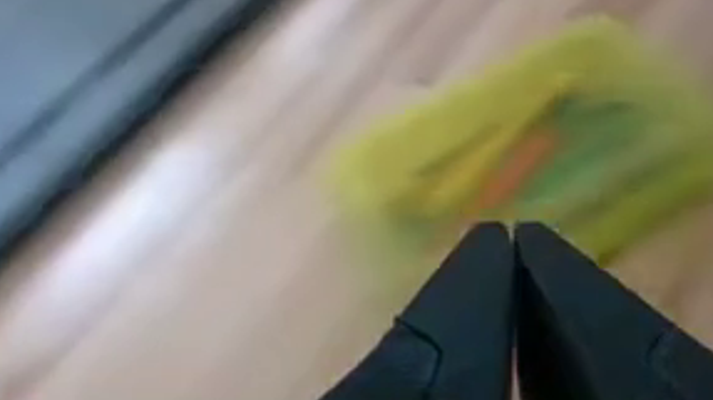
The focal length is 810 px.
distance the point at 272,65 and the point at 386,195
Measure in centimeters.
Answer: Approximately 18.7 cm.
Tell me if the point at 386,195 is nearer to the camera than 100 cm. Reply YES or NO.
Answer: YES.
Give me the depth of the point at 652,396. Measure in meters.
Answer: Approximately 0.061 m.
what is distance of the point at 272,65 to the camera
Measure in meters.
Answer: Approximately 0.656 m.
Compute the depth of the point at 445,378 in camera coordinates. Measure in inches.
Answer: Approximately 2.6 in.
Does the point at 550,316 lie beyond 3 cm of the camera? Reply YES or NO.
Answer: YES.
